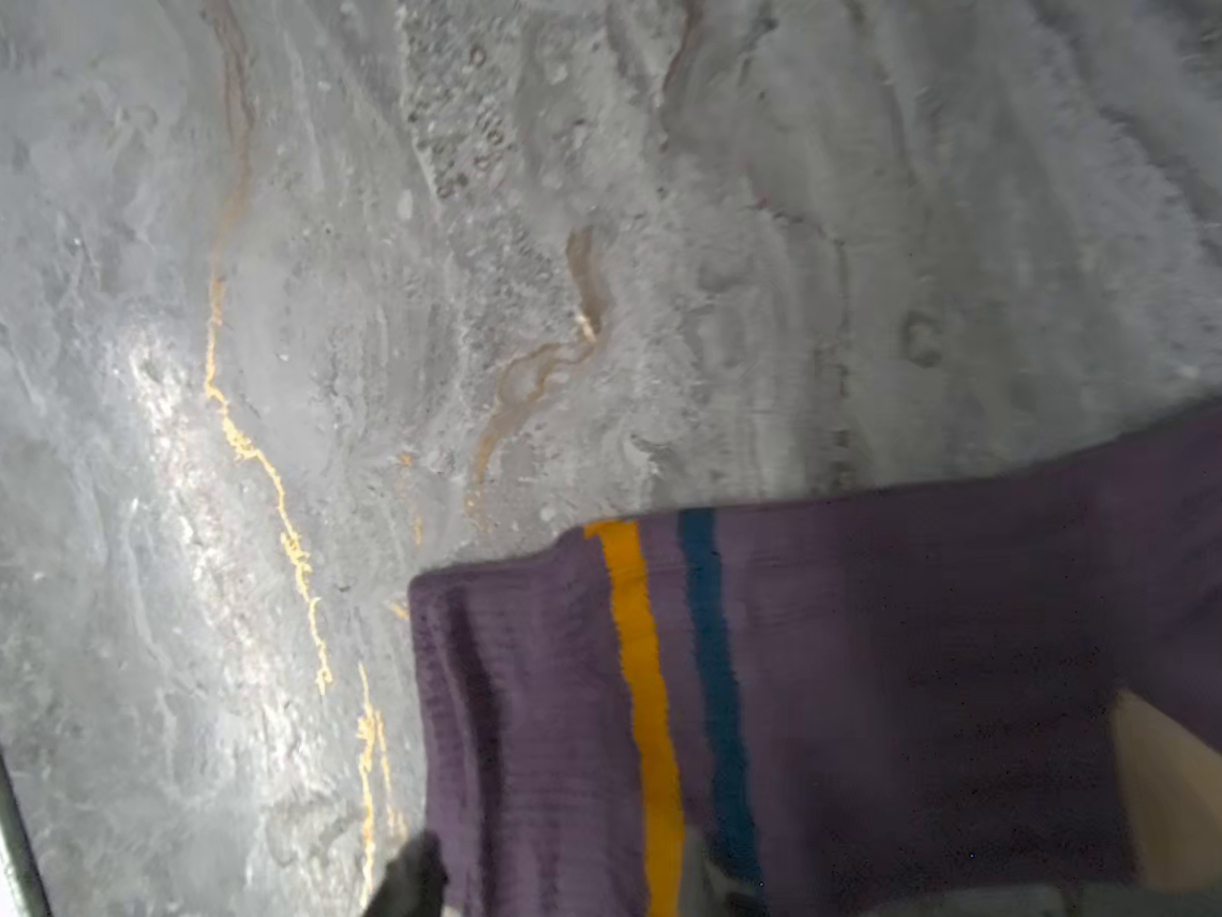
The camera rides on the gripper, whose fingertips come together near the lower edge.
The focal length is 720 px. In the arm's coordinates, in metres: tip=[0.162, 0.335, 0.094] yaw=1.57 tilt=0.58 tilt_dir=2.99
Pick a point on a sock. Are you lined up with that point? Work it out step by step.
Sock: at (1010, 679)
Spot straight below the gripper: (525, 732)
Error right in the image ≈ 0.127 m
Error up in the image ≈ 0.009 m
Image right, in the arm's axes = (cos(yaw), sin(yaw)) = (cos(1.57), sin(1.57)) = (0.001, 1.000)
Image up, in the arm's axes = (-sin(yaw), cos(yaw)) = (-1.000, 0.001)
Move = error right × image right + error up × image up = 0.127 × (0.001, 1.000) + 0.009 × (-1.000, 0.001) = (-0.009, 0.127) m
Goal = tip + move = (0.162, 0.335) + (-0.009, 0.127) = (0.153, 0.462) m
Distance to move = √((-0.009)² + 0.127²) = 0.127 m
Lined up (within 0.02 m)? 0.127 ≥ 0.02, so no
